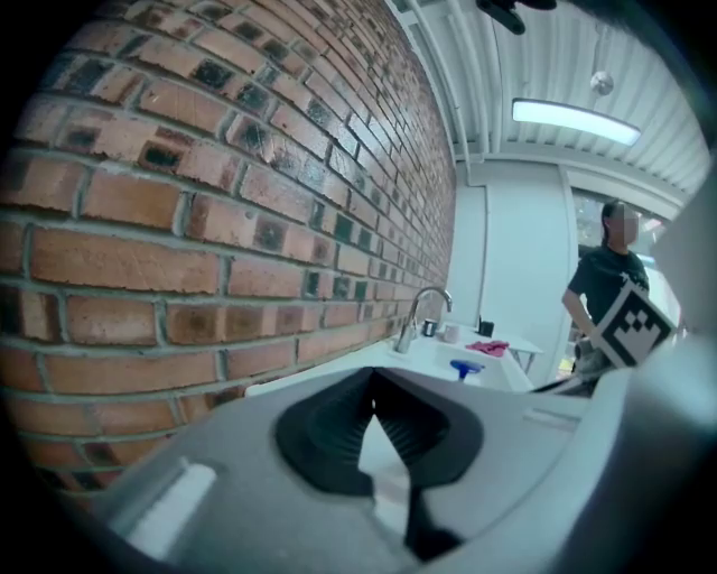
Q1. Where along the depth axis is pixel 374,141, counting from the camera? Tell me briefly.
A1. Pixel 374,141 appears at a camera distance of 35.9 centimetres.

Q2. How far does pixel 374,141 sit from pixel 427,163? Tell me briefly.
A2. Pixel 427,163 and pixel 374,141 are 51.5 centimetres apart.

Q3. pixel 427,163 further than 100 centimetres from cam
A3. No.

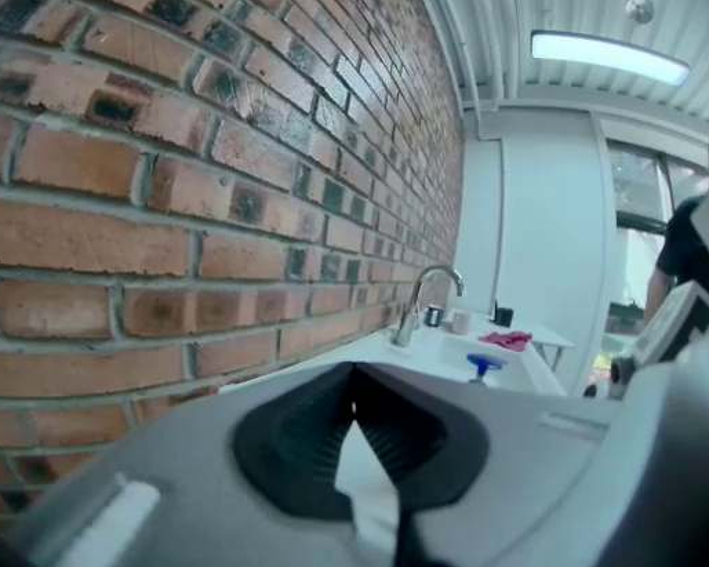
Q4. Where along the depth axis is pixel 231,369, counting from the camera? Tell me briefly.
A4. Pixel 231,369 appears at a camera distance of 23.8 centimetres.

Q5. How far does pixel 231,369 sit from pixel 476,338? Tell me briefly.
A5. Pixel 476,338 and pixel 231,369 are 89.6 centimetres apart.

Q6. pixel 476,338 further than 200 centimetres from cam
A6. No.

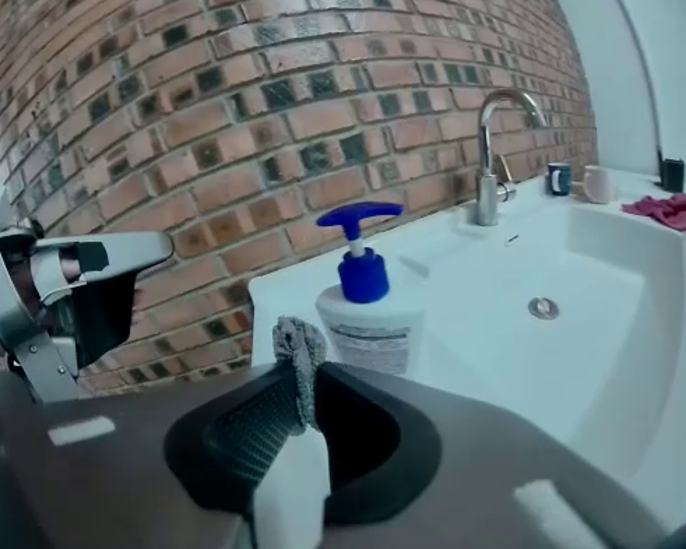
Q7. Where along the depth axis is pixel 326,115, counting from the camera? Tell me briefly.
A7. Pixel 326,115 appears at a camera distance of 30.1 centimetres.

Q8. How far does pixel 432,334 sit from pixel 484,159? Tell me briefly.
A8. Pixel 484,159 and pixel 432,334 are 34.8 centimetres apart.

Q9. pixel 245,347 further than 20 centimetres from cam
A9. Yes.

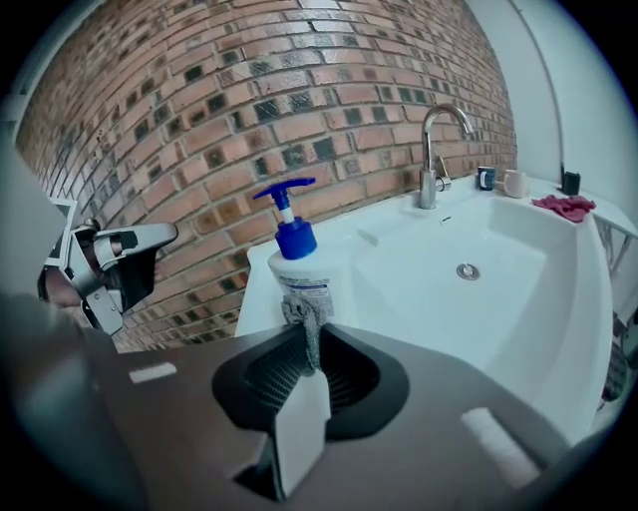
Q10. Where along the depth axis is pixel 346,205, counting from the camera? Tell me briefly.
A10. Pixel 346,205 appears at a camera distance of 38.4 centimetres.

Q11. How far does pixel 267,221 sit from pixel 181,308? Tell me briefly.
A11. Pixel 181,308 and pixel 267,221 are 43.1 centimetres apart.

Q12. pixel 181,308 further than 90 centimetres from cam
A12. No.

